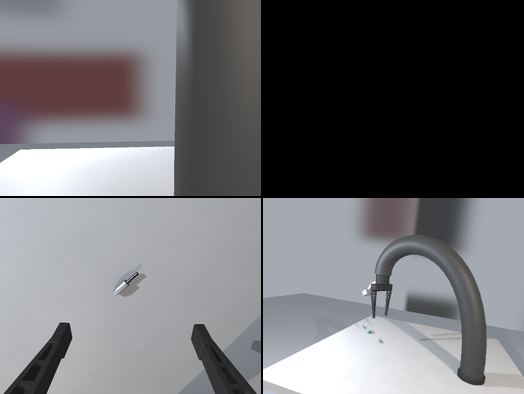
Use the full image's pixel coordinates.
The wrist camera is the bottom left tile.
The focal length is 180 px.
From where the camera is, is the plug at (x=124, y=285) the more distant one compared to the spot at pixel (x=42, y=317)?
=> No
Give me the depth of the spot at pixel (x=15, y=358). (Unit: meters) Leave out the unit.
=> 0.294
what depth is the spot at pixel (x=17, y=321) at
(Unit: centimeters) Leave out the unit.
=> 25.6
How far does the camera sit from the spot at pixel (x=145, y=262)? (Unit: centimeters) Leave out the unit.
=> 21.5
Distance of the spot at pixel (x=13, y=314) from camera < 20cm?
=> No
